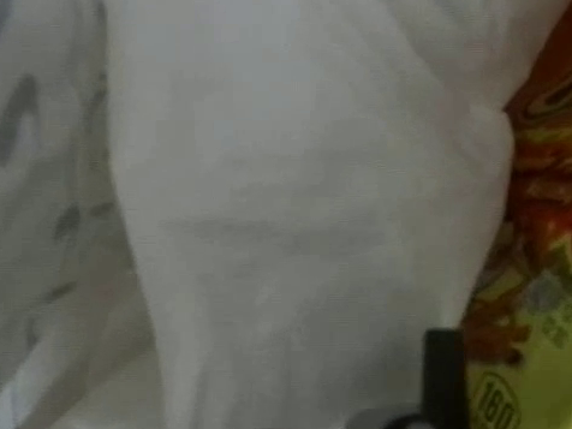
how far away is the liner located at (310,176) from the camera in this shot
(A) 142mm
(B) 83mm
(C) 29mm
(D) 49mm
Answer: A
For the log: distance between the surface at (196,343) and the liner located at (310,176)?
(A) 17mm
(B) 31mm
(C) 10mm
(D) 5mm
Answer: B
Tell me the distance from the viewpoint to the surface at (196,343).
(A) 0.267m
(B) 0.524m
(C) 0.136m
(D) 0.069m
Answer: C
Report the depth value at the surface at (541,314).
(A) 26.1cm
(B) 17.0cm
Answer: B
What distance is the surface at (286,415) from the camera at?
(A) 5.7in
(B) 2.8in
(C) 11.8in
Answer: A
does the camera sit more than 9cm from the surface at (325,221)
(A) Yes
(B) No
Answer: A
